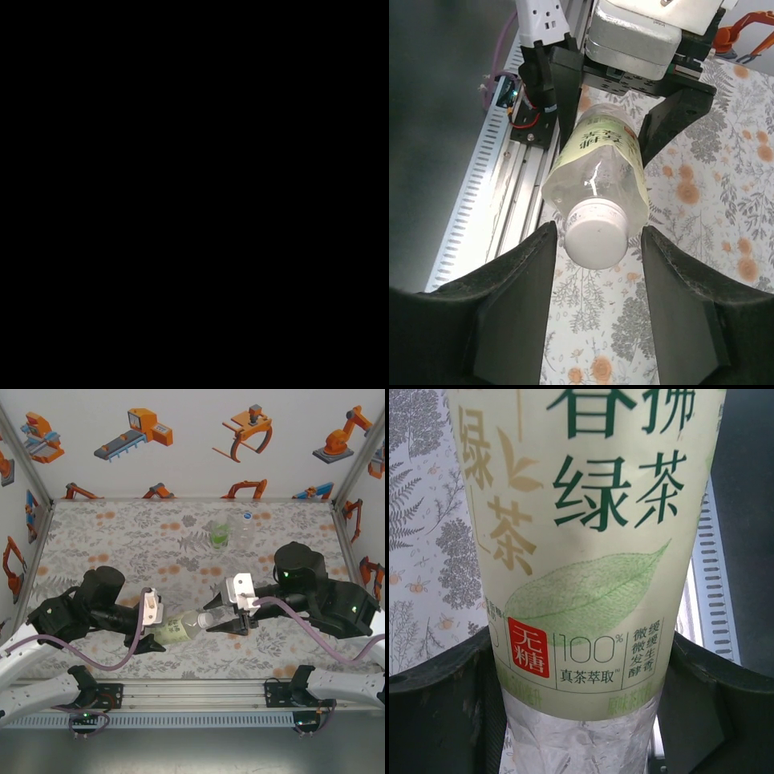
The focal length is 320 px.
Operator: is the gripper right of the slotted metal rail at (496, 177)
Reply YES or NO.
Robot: YES
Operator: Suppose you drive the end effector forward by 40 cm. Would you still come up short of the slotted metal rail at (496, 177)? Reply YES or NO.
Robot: NO
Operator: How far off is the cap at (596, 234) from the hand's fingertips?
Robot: 0.9 cm
